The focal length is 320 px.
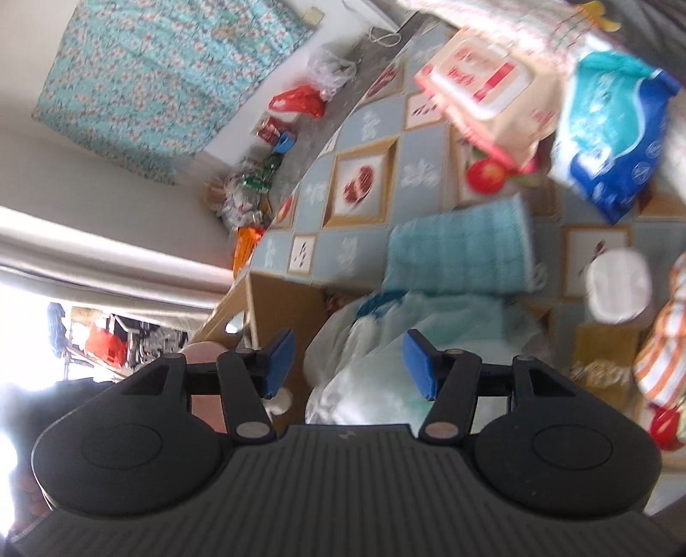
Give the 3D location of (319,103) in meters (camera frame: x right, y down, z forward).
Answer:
(-0.138, -0.797, 1.453)

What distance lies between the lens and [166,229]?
4.936 feet

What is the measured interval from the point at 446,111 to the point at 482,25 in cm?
10.8

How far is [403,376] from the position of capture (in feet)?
0.73

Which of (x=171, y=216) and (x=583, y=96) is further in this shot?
(x=171, y=216)

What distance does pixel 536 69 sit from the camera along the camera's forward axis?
204mm

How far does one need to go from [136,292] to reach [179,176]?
0.73m

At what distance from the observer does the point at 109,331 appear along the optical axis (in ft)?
5.41

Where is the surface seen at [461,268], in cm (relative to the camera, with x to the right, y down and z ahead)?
(10.4, 0.4, 27.8)

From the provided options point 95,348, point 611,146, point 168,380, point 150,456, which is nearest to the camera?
point 150,456

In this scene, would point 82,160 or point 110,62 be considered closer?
point 110,62

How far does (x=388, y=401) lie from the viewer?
210mm

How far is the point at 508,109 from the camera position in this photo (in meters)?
0.23

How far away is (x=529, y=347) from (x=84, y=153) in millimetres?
2104

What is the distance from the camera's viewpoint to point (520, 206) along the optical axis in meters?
0.24

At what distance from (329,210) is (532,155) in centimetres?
30.4

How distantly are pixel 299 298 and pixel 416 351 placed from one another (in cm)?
33.7

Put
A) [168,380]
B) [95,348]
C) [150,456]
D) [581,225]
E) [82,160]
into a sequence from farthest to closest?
[95,348], [82,160], [581,225], [168,380], [150,456]

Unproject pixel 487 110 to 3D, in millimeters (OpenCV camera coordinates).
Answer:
(127, -138, 245)

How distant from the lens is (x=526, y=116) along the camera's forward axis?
21.9 centimetres

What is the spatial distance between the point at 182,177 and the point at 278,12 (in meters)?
1.08

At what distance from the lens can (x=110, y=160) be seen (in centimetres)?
141.1

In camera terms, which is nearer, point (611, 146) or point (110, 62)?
point (611, 146)
